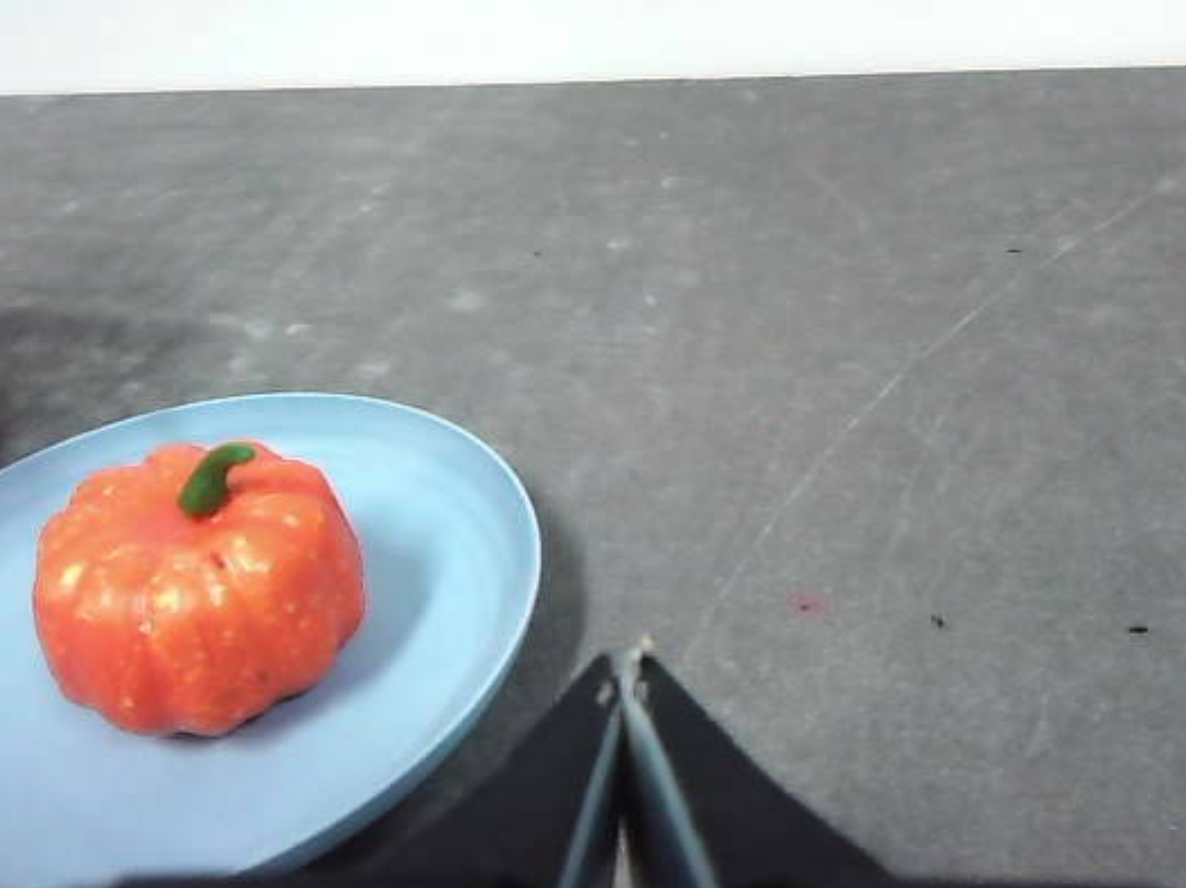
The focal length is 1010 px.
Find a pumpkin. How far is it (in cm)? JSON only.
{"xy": [199, 584], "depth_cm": 23.7}
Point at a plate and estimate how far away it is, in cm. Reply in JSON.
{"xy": [449, 553], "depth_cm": 31.8}
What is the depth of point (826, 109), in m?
0.650
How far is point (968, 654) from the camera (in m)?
0.278
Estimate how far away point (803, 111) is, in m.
0.649
